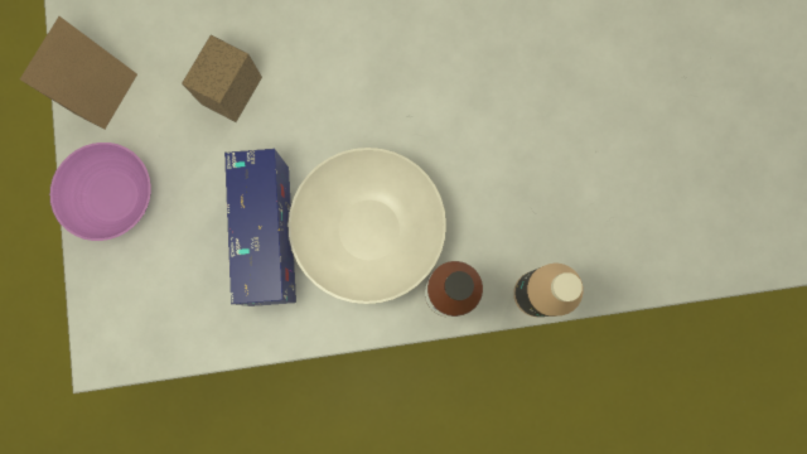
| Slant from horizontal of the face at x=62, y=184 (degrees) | 62 |
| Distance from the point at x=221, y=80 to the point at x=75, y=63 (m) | 0.18 |
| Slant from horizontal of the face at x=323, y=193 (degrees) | 42 |
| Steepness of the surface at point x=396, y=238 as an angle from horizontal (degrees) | 3 |
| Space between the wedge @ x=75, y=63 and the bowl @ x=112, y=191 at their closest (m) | 0.04 |
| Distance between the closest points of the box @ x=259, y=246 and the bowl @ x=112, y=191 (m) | 0.11 |
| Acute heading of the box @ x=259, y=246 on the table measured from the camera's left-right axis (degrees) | 86 |
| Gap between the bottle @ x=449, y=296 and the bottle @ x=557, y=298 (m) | 0.05 |
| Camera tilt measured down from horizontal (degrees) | 82 |
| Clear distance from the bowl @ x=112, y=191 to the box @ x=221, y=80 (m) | 0.11 |
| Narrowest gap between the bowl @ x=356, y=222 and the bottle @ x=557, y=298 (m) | 0.11 |
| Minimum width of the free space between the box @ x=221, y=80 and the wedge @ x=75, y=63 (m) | 0.10 |
